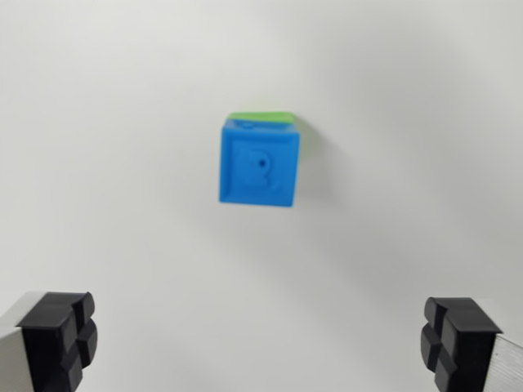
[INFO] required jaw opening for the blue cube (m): 0.05
